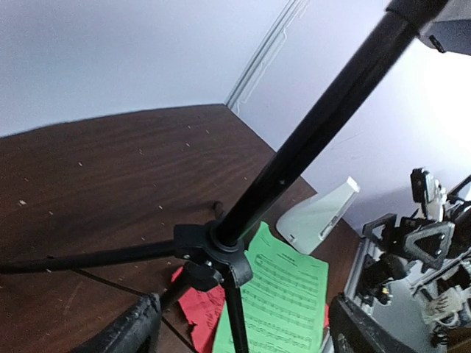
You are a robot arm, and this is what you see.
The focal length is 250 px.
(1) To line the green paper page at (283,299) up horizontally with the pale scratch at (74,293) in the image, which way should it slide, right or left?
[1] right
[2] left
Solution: 2
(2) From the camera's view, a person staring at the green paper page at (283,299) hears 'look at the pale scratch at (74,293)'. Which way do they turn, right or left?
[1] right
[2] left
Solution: 2
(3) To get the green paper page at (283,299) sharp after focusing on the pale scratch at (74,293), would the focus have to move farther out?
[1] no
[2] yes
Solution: 2
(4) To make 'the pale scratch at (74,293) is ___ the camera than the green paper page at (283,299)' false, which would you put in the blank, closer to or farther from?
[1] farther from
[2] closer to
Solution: 1
